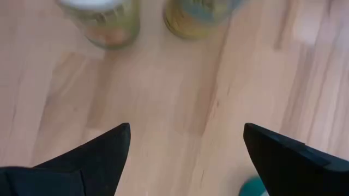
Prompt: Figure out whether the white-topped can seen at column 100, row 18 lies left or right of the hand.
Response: Left.

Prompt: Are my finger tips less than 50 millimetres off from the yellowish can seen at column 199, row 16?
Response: No.

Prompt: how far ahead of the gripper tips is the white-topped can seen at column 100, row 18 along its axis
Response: 3.9 centimetres.

